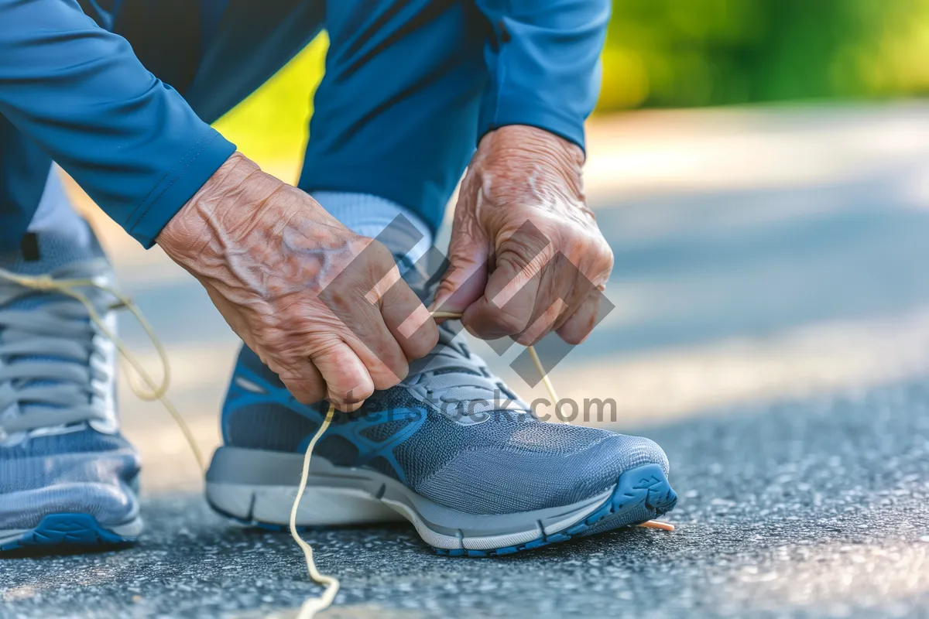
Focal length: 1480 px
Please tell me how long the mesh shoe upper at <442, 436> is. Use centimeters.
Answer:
27.4 cm end to end.
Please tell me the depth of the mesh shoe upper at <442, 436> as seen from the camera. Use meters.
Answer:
Roughly 0.908 m from the viewpoint.
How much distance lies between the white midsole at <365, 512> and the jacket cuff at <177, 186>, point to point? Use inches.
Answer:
Somewhere around 10.3 in.
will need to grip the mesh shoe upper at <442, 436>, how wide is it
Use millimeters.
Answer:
My estimate is 104 mm.
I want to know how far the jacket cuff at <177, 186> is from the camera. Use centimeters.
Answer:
It's roughly 84.1 cm from the lens.
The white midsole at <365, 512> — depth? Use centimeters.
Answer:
About 97.3 cm.
